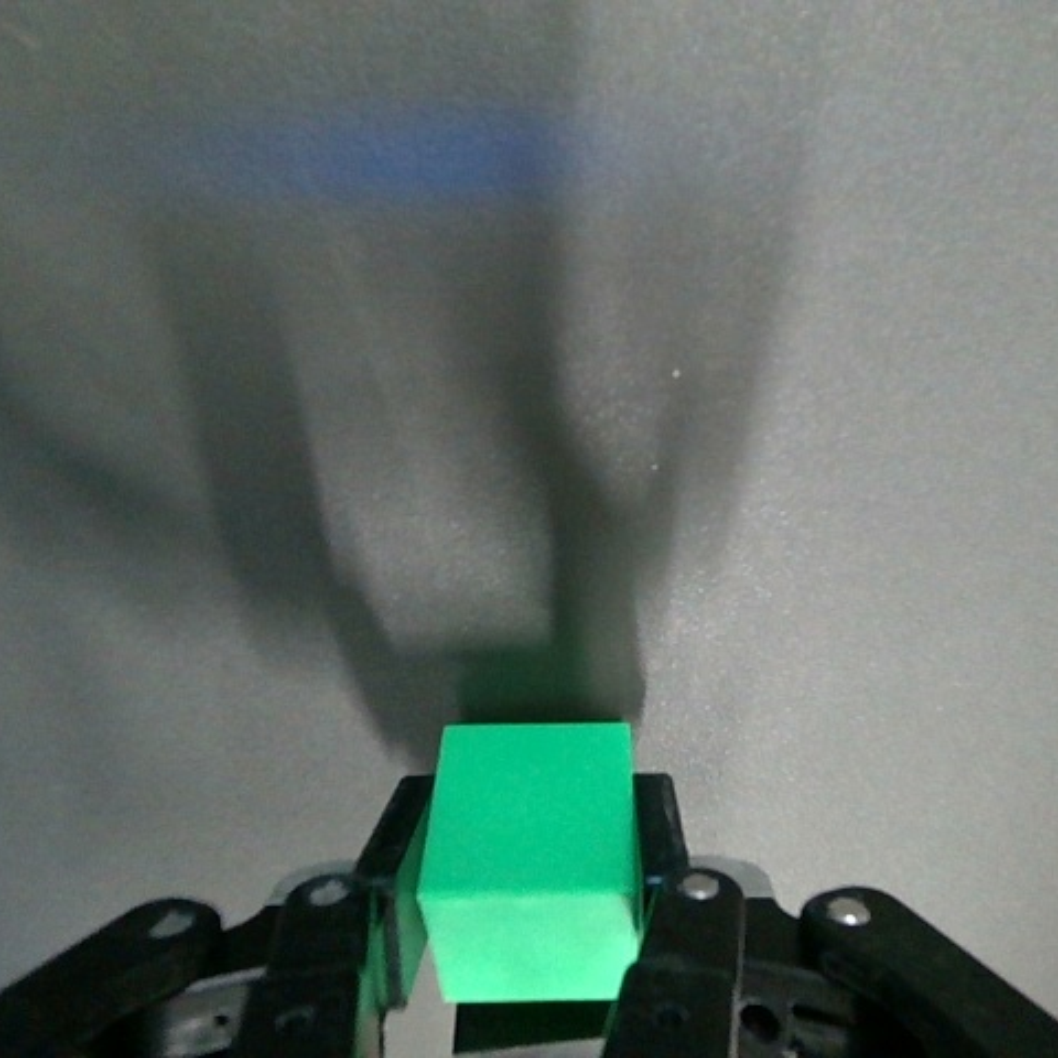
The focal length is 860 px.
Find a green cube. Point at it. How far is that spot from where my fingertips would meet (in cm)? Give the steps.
Where the fingertips would meet: pixel (537, 861), depth ≈ 16.4 cm
Green cube: pixel (527, 891), depth ≈ 12.5 cm
Ahead = object depth - fingertip depth = 12.5 - 16.4 = -3.9 cm
Right of the fingertips ≈ 0.1 cm
Down from the fingertips ≈ -1.0 cm
Straight-line distance = √(ahead² + right² + down²) = √((-3.9)² + 0.1² + (-1.0)²) = 4.0 cm
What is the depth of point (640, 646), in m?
0.15
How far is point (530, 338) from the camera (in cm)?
12.3
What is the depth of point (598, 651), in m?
0.15
